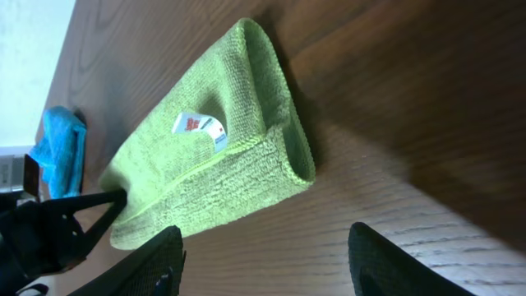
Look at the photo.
the white tag offset from the fingertips along pointing direction: 8.5 cm
the white tag up/down offset (gripper frame): 1.6 cm up
the green cloth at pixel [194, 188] separation from fingertips: 10.3 cm
L/R offset from the fingertips to the white tag: 4.3 cm to the left
